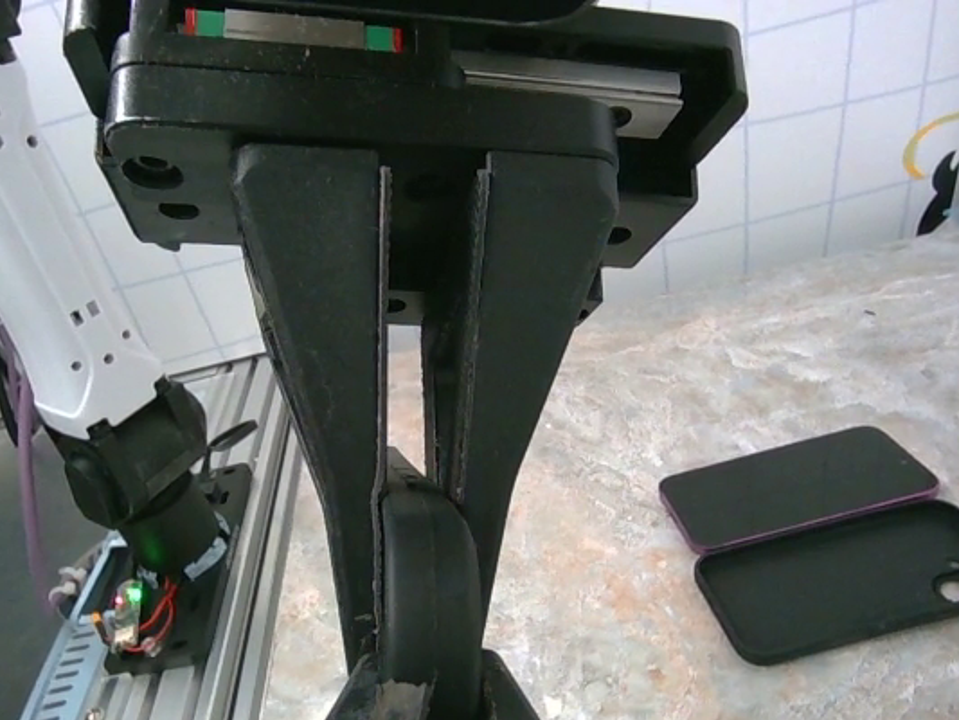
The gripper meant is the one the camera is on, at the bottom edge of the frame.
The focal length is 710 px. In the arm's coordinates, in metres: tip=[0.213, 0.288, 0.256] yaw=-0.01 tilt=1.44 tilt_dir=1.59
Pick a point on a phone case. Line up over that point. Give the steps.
Phone case: pixel (429, 569)
Spot straight below the gripper: (432, 690)
Error right in the image ≈ 0.004 m
Error up in the image ≈ 0.002 m
Image right, in the arm's axes = (cos(yaw), sin(yaw)) = (cos(-0.01), sin(-0.01)) = (1.000, -0.010)
Image up, in the arm's axes = (-sin(yaw), cos(yaw)) = (0.010, 1.000)
Move = error right × image right + error up × image up = 0.004 × (1.000, -0.010) + 0.002 × (0.010, 1.000) = (0.004, 0.002) m
New position = tip + move = (0.213, 0.288) + (0.004, 0.002) = (0.217, 0.290) m
Length of the move = √(0.004² + 0.002²) = 0.004 m
Lined up before moving (within 0.02 m)? 0.004 < 0.02, so yes
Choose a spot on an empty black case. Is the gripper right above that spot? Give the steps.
Empty black case: pixel (844, 584)
Spot straight below the gripper: (432, 690)
Error right in the image ≈ 0.172 m
Error up in the image ≈ 0.208 m
Image right, in the arm's axes = (cos(yaw), sin(yaw)) = (cos(-0.01), sin(-0.01)) = (1.000, -0.010)
Image up, in the arm's axes = (-sin(yaw), cos(yaw)) = (0.010, 1.000)
Move = error right × image right + error up × image up = 0.172 × (1.000, -0.010) + 0.208 × (0.010, 1.000) = (0.174, 0.206) m
New position = tip + move = (0.213, 0.288) + (0.174, 0.206) = (0.387, 0.494) m
Length of the move = √(0.174² + 0.206²) = 0.270 m
Lined up (within 0.02 m)? 0.270 ≥ 0.02, so no
